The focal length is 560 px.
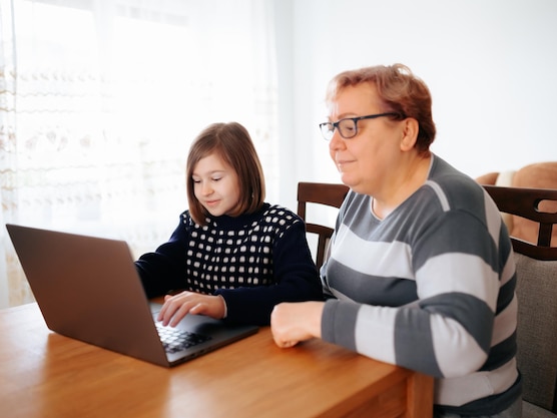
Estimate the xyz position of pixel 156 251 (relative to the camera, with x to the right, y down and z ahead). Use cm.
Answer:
(-32, 11, 146)

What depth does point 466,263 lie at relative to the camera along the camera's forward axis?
35.0 inches

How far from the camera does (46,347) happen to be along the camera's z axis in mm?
1020

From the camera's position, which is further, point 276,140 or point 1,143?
point 276,140

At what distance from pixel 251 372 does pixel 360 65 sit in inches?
115

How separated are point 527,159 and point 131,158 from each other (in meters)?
2.04

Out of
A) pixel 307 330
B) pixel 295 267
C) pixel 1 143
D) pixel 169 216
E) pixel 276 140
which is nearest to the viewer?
pixel 307 330

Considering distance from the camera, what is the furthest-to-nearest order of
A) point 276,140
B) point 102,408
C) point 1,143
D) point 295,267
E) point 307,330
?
point 276,140, point 1,143, point 295,267, point 307,330, point 102,408

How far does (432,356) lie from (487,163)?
2385 mm

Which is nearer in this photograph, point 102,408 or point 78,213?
point 102,408

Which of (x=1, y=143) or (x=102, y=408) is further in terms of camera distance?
(x=1, y=143)

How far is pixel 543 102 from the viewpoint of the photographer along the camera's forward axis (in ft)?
9.15

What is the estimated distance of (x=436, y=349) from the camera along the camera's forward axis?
33.3 inches

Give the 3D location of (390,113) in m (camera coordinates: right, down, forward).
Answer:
(0.22, -0.18, 1.08)

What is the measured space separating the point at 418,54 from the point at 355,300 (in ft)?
7.97

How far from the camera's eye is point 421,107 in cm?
110

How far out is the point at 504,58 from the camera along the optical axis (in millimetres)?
2900

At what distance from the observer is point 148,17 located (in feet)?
9.66

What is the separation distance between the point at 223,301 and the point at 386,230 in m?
0.35

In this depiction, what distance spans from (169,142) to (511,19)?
1.91 meters

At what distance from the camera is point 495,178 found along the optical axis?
2822 millimetres

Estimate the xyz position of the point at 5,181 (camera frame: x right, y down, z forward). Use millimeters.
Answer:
(-1189, -118, 2438)

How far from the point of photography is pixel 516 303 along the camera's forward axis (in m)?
1.07
